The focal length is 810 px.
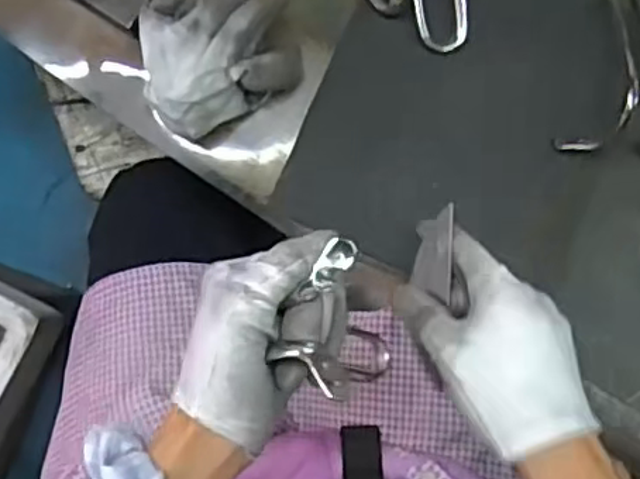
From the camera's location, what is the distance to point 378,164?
0.516m

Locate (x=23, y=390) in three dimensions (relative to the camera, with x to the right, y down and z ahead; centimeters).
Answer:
(-28.1, 14.3, 76.0)

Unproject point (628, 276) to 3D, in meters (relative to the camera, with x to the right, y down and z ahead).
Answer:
(0.190, 0.023, 0.507)

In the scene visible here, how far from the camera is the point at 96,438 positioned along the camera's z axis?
37.3cm

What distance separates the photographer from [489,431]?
1.246 feet

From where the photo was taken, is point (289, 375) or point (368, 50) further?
point (368, 50)

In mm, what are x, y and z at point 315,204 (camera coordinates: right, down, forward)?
(-3, -22, 516)

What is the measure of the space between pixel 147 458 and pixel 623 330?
0.301 m

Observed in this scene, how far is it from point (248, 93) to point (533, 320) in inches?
8.73

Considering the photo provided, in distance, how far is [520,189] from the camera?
503mm

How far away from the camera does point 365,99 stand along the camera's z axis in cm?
51.2

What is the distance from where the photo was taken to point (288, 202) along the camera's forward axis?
51.5cm

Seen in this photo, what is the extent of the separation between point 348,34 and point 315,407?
265mm

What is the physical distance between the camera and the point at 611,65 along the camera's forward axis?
49.0cm

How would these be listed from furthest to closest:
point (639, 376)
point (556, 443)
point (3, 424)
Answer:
point (3, 424) → point (639, 376) → point (556, 443)

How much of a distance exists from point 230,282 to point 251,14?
0.574ft

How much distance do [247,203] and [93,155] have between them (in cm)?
45.8

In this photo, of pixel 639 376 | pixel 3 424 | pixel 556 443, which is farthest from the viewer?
pixel 3 424

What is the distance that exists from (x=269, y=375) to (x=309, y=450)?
13.3cm

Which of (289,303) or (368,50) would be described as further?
(368,50)

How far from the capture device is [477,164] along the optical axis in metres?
0.505

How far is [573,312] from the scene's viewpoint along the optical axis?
501 mm

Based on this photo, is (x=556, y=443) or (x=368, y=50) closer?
(x=556, y=443)
